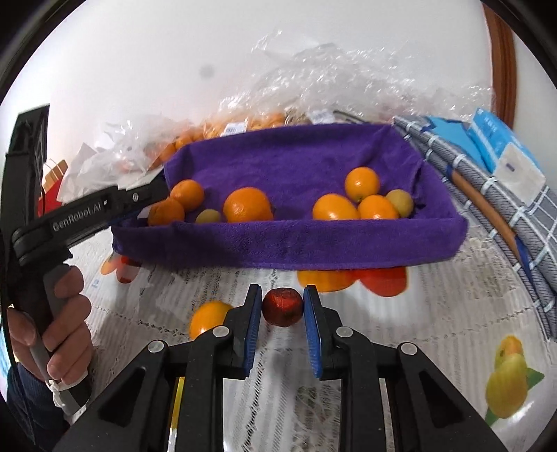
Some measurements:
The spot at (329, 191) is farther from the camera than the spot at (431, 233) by 8.8 centimeters.
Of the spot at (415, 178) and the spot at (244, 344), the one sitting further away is the spot at (415, 178).
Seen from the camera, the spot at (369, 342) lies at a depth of 7.1 centimeters.
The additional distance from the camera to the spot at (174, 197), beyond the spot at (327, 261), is 6.2 centimeters.
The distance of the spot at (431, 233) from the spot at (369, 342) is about 9.7 centimeters.
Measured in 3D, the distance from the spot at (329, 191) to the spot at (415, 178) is 8.8 centimeters.
